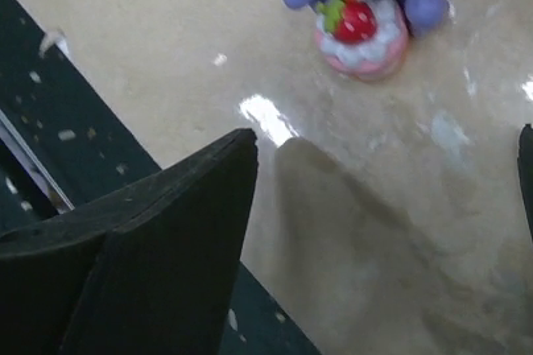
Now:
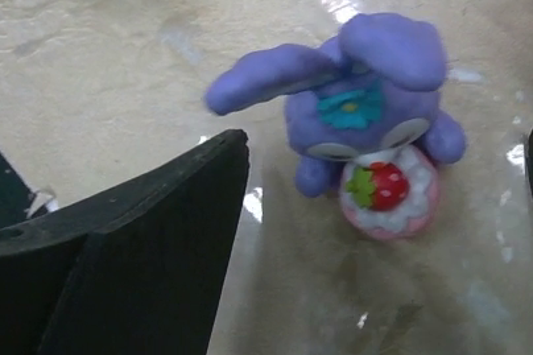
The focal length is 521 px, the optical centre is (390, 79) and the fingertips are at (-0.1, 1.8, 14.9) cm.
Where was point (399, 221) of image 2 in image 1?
[353, 57]
